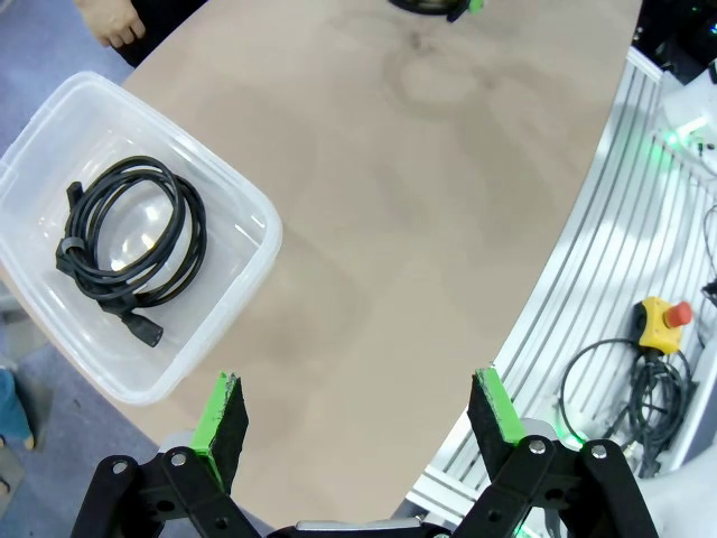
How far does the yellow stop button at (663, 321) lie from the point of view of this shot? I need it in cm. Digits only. 51.6
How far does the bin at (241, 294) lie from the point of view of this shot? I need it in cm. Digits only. 29.9
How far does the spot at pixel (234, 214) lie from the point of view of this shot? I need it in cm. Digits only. 42.0
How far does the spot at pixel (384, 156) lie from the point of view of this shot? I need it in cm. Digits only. 44.8
